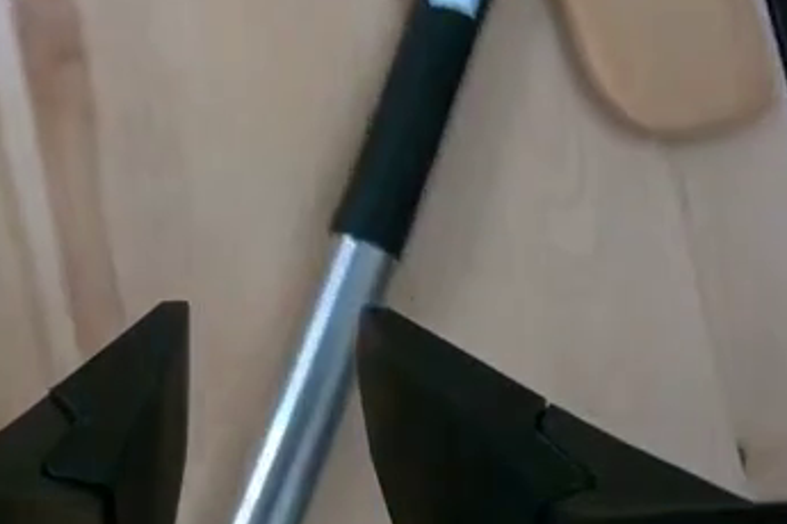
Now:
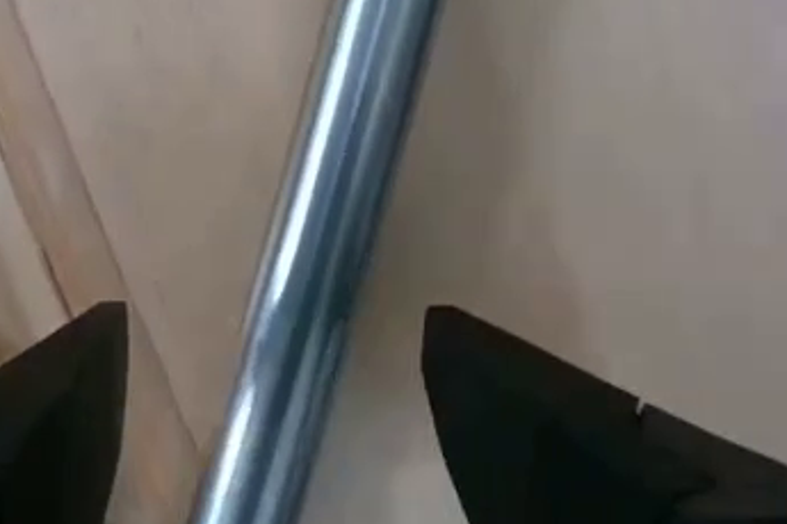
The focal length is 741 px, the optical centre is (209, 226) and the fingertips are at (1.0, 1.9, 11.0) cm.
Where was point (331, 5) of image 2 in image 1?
[319, 279]
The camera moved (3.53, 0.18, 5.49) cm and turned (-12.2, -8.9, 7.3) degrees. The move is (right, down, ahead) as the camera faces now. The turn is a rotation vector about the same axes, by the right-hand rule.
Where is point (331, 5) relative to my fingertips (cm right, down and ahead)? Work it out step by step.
In image 1: (319, 279)
Lens distortion: small
Without the rotation = (319, 279) rotated by (12.2, 8.9, -7.3) degrees = (438, 97)
Parallax in x = 438 − 331 = 107 px
Pixels from centre = 438 − 209 = 229 px
Depth = (focal length × move right − pixels from centre × move ahead) ÷ parallax = (741 × 3.53 − 229 × 5.49) ÷ 107 = (2615.73 − 1257.21) ÷ 107 = 1358.52 ÷ 107 = 12.7 cm
Right of the camera = (x − centre x) × depth ÷ focal length = (331 − 209) × 12.7 ÷ 741 = 2.1 cm
Down from the camera = (y − centre y) × depth ÷ focal length = (5 − 226) × 12.7 ÷ 741 = -3.8 cm
Offset = (right, down, depth) − fingertips = (2.1, -3.8, 12.7) − (1.0, 1.9, 11.0) = (1.1, -5.7, 1.7) cm
Between the fingers? no
